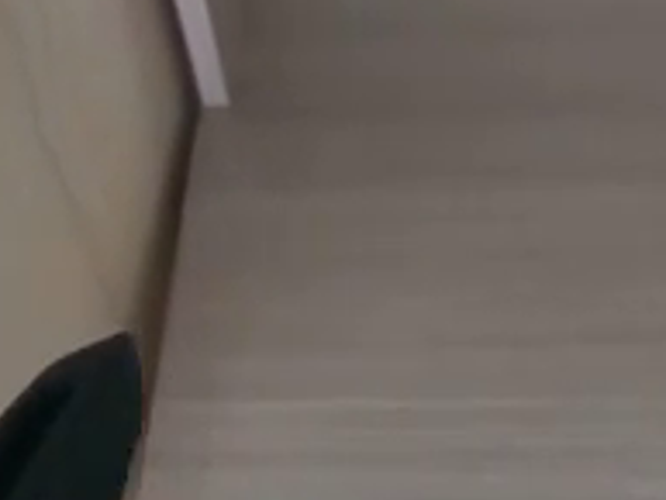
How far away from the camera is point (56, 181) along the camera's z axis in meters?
0.48

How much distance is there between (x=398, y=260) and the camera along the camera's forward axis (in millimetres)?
575

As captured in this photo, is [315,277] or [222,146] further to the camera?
[222,146]

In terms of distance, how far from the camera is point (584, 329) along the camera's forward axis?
0.54 metres

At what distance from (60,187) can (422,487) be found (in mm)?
192

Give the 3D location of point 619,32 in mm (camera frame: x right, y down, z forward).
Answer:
(165, -125, 682)

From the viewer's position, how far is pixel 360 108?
2.133ft

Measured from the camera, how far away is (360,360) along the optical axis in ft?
1.76

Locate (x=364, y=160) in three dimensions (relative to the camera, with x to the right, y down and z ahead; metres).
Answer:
(0.016, -0.045, 0.625)

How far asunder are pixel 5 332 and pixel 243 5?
0.33 meters

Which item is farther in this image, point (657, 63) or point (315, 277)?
point (657, 63)

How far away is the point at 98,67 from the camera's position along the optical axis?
531 mm

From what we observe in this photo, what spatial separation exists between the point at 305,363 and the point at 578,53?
26.1cm

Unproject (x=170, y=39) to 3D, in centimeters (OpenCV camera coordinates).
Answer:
(-8.2, -10.5, 62.6)

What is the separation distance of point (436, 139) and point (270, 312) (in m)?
0.14

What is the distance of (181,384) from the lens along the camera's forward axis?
536 mm

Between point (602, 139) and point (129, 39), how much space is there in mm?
246

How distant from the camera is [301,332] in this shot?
55.0 cm

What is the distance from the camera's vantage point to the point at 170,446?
51.4cm

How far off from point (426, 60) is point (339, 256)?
0.15m

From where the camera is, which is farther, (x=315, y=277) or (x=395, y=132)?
(x=395, y=132)
